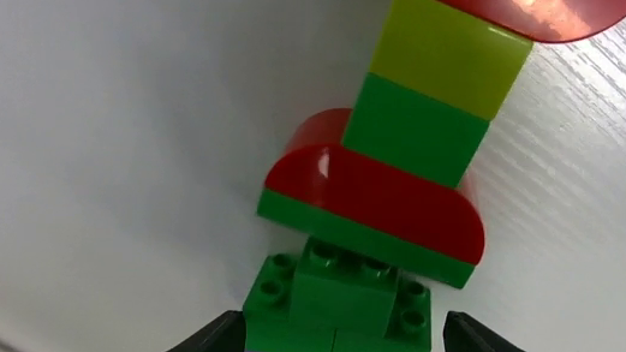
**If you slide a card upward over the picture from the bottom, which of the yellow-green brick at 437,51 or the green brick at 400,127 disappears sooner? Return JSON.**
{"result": "the green brick"}

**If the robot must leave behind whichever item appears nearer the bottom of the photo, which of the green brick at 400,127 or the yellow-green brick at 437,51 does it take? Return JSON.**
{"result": "the yellow-green brick"}

